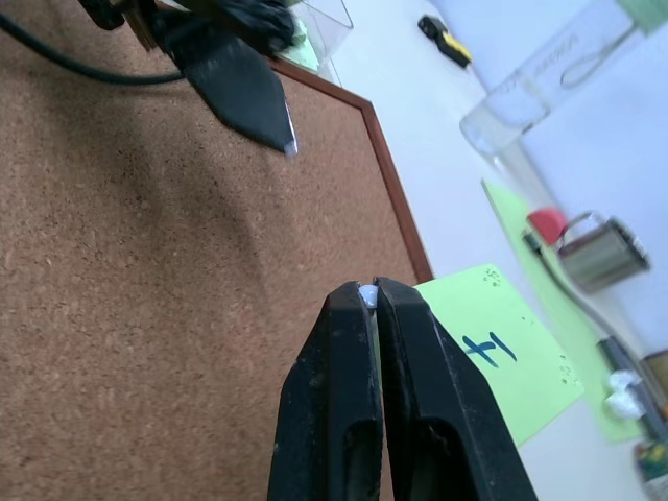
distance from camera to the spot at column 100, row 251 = 6.4 inches
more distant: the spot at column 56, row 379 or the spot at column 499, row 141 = the spot at column 499, row 141
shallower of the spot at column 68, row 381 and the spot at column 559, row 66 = the spot at column 68, row 381
